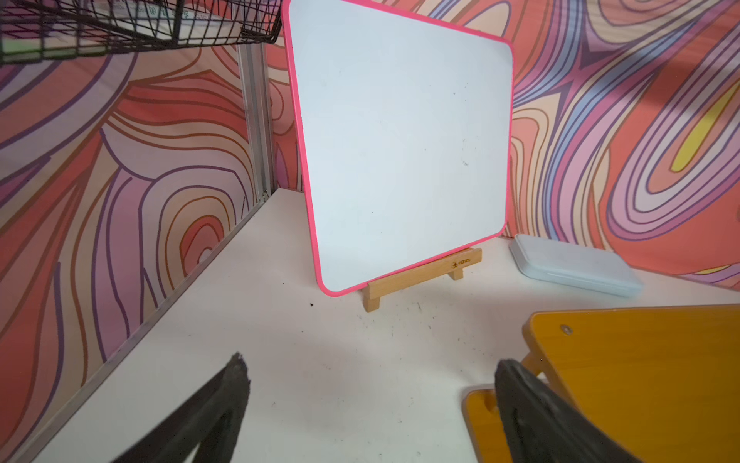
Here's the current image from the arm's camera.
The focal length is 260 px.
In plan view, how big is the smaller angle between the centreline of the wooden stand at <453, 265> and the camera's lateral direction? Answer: about 24 deg
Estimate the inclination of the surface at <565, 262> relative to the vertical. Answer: about 89 deg
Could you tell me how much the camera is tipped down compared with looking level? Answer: about 38 deg
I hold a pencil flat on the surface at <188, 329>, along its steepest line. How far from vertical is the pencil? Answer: about 90 deg
